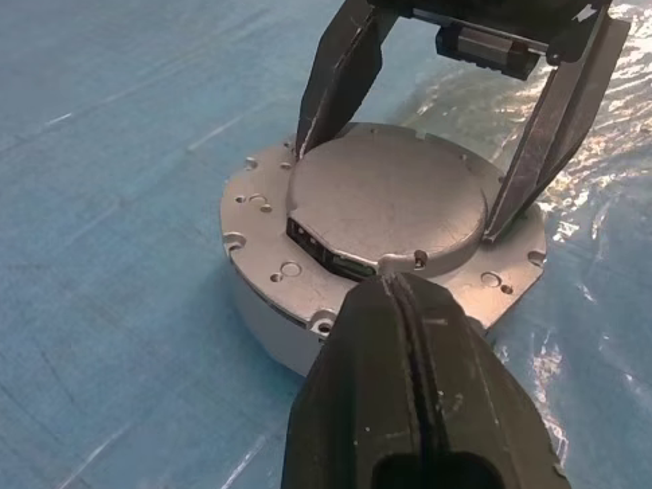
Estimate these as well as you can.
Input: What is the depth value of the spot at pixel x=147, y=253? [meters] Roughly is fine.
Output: 0.19m
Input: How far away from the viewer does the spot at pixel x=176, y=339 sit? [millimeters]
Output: 165mm
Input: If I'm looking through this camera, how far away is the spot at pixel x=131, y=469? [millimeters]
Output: 138mm
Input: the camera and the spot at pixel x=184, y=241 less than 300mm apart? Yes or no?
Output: Yes
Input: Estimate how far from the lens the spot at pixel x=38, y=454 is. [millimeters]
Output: 140mm
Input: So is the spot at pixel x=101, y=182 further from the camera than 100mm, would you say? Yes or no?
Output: Yes
